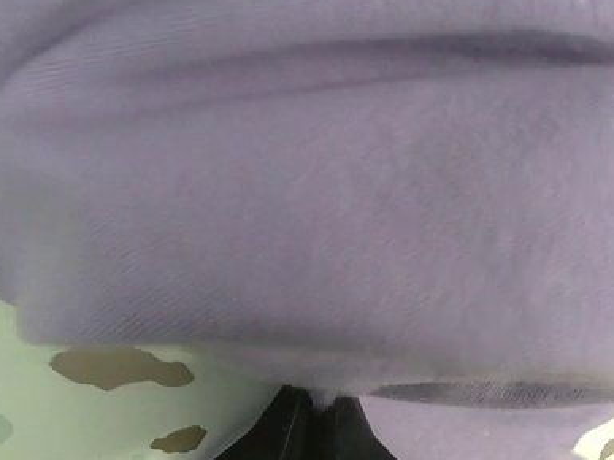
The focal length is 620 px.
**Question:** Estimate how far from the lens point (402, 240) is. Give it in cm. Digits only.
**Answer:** 8.7

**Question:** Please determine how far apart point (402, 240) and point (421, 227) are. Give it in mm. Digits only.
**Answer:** 3

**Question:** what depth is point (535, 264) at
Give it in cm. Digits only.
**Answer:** 8.4

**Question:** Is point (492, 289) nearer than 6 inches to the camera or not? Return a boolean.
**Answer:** true

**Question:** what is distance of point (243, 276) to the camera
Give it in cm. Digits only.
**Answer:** 9.1

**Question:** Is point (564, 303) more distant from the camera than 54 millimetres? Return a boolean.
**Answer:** true

